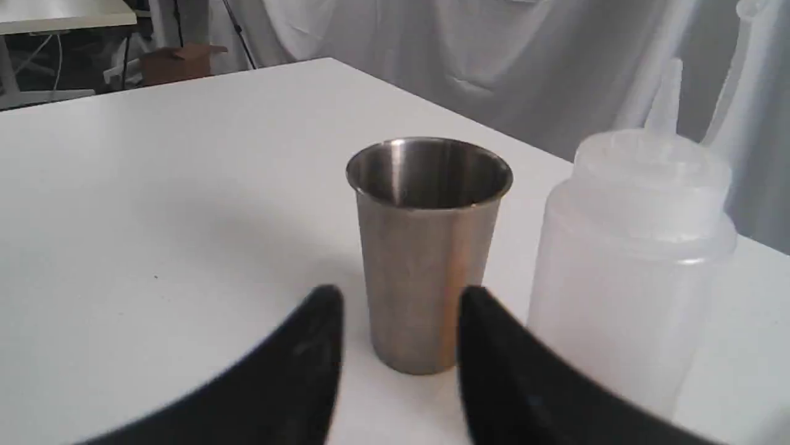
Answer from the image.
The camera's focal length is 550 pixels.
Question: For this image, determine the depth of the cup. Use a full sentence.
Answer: The camera depth at the cup is 27.2 cm.

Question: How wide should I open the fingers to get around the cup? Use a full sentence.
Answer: For the cup, the width is 7.2 cm.

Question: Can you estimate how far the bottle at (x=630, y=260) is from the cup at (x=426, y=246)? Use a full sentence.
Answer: The distance of the cup from the bottle is about 10.1 cm.

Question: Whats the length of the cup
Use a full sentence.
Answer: Based on the photo, the length of the cup is estimated at 13.5 cm.

